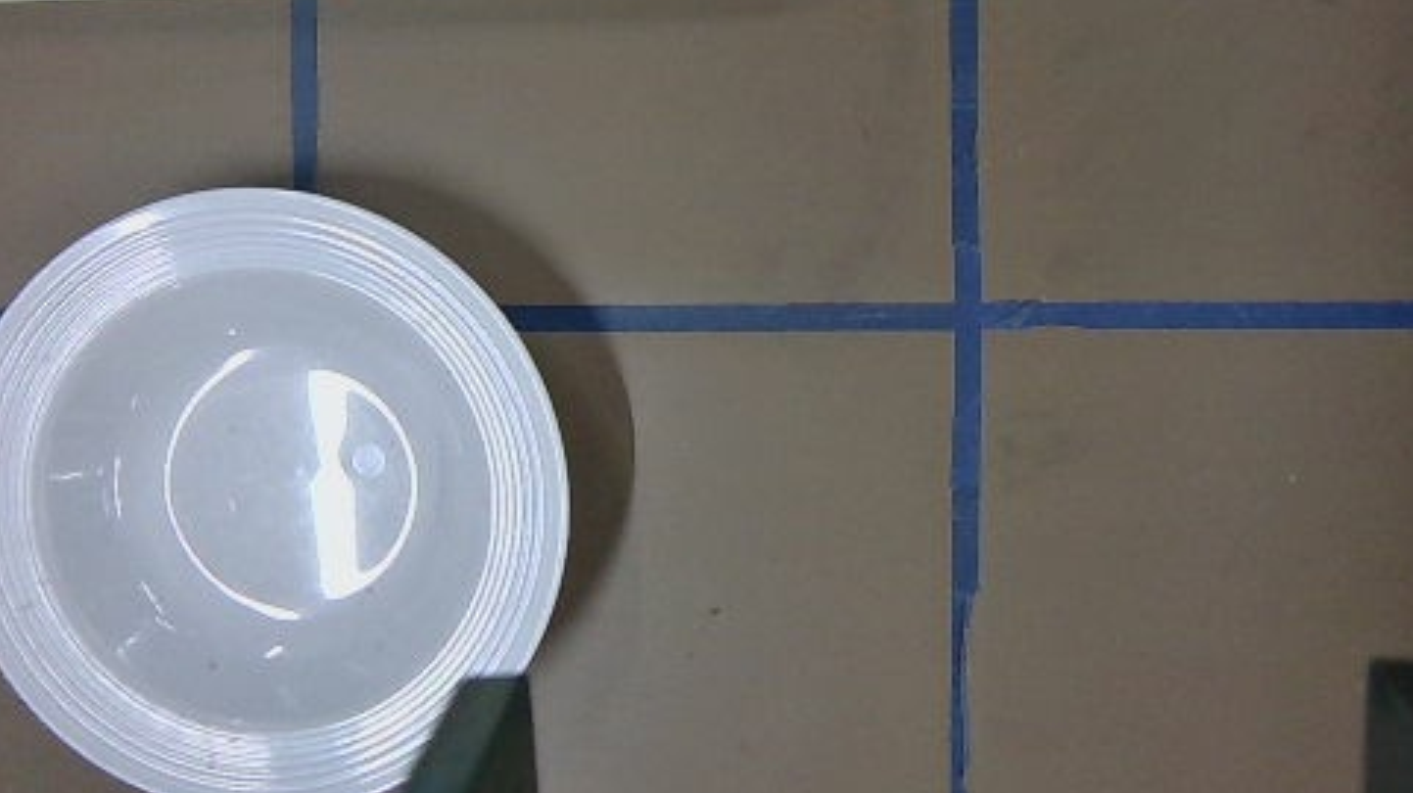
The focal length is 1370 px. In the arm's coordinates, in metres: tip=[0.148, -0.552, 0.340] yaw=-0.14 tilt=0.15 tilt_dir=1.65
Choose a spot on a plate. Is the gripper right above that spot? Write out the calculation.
Plate: pixel (13, 471)
Going straight down, the gripper lands at: (909, 394)
Gap right in the picture ~ -0.318 m
Gap up in the picture ~ -0.017 m
Picture right, in the arm's axes = (cos(yaw), sin(yaw)) = (cos(-0.14), sin(-0.14)) = (0.990, -0.140)
Picture up, in the arm's axes = (-sin(yaw), cos(yaw)) = (0.140, 0.990)
Move = gap right * picture right + gap up * picture up = -0.318 * (0.990, -0.140) + (-0.017) * (0.140, 0.990) = (-0.317, 0.028) m
Target = tip + move = (0.148, -0.552) + (-0.317, 0.028) = (-0.169, -0.524) m
Distance to move = sqrt((-0.317)**2 + 0.028**2) = 0.318 m
Lined up (within 0.02 m)? 0.318 >= 0.02, so no
